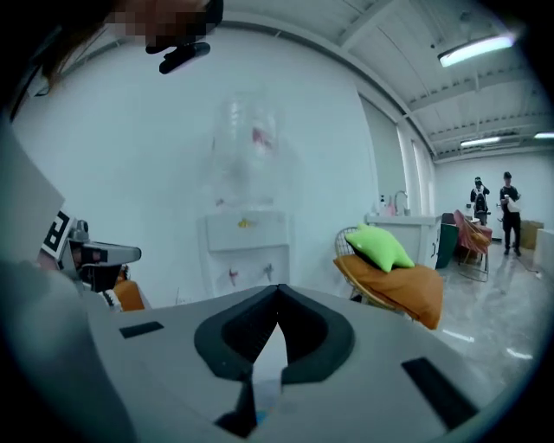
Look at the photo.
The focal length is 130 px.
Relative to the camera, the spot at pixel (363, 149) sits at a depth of 38 in.
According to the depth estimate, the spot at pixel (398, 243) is 20 in from the camera.
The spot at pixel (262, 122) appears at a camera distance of 16 in.
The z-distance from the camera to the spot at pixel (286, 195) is 28 in.
